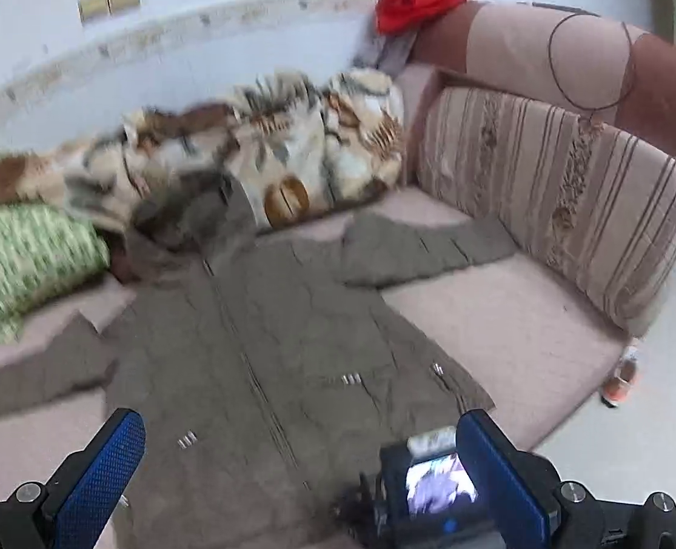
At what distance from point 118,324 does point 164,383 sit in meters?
0.217

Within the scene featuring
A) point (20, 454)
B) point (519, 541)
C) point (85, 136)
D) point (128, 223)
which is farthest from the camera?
point (85, 136)

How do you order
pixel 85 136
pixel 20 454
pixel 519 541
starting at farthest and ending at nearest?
pixel 85 136 → pixel 20 454 → pixel 519 541

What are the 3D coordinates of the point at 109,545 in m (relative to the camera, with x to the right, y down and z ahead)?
(-0.296, 0.358, 0.326)

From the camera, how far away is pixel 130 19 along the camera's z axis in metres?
0.737

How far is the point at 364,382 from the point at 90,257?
63.1cm

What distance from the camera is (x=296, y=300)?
0.673 m

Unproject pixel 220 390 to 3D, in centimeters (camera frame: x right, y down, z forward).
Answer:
(-17.2, 17.1, 51.2)

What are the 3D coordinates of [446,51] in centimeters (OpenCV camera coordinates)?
(30.5, -60.4, 85.2)

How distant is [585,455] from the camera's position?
73.0 centimetres

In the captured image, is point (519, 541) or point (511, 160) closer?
point (519, 541)

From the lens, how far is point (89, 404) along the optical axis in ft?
1.704

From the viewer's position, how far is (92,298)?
750mm

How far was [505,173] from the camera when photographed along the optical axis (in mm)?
771

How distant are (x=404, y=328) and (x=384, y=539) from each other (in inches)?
14.86

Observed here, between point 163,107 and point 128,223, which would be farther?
point 163,107

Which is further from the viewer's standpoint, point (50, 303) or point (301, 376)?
point (50, 303)

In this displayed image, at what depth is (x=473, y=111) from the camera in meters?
0.826

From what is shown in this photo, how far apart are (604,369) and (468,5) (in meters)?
0.909

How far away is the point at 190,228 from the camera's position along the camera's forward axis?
778 millimetres

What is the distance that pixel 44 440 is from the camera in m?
0.449

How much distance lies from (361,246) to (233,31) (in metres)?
0.759

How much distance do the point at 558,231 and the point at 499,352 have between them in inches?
11.67
